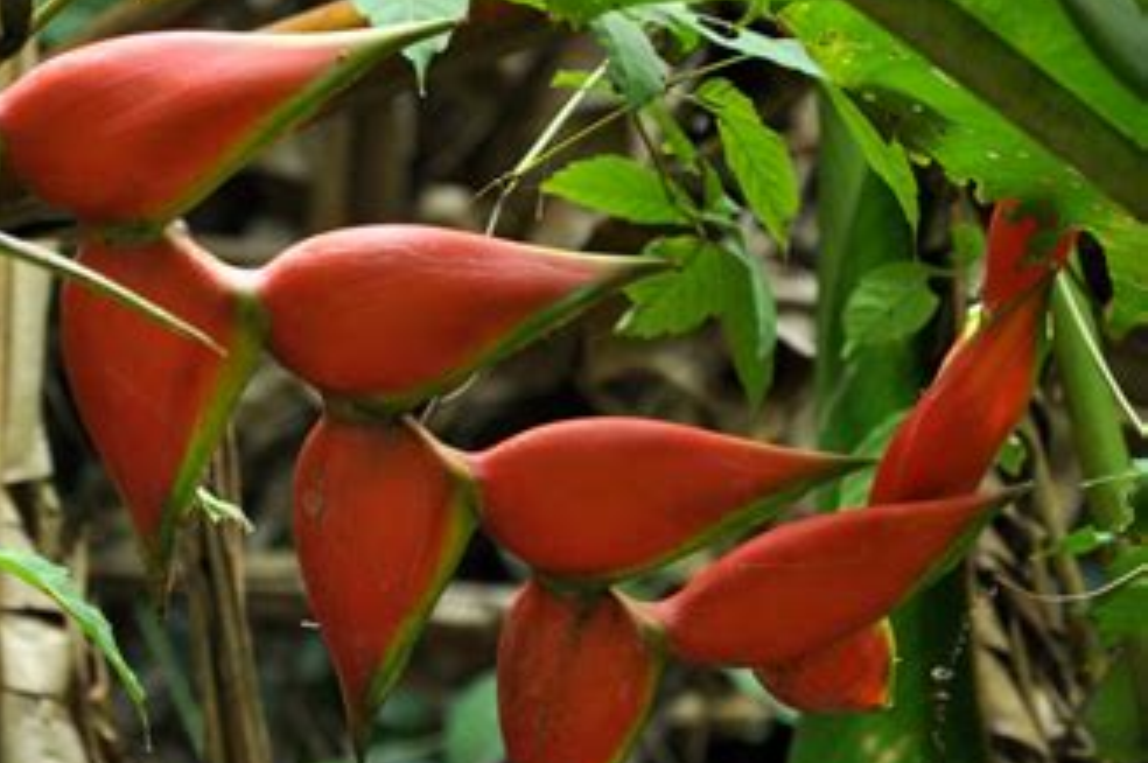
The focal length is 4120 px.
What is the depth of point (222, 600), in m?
1.20
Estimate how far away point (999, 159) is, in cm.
88.1
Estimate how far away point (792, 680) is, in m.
0.86
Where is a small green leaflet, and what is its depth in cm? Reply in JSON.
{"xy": [64, 596], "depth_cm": 93.0}
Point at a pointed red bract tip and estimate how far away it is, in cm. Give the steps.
Position in the image: (166, 113)
Opposite edges: (8, 159), (393, 40)
Apparent span = sqrt((393 - 8)**2 + (159 - 40)**2) = 403 px
True span ~ 7.5 cm
Depth = focal length * true span / apparent span = 4120 * 7.5 / 403 = 76.7 cm
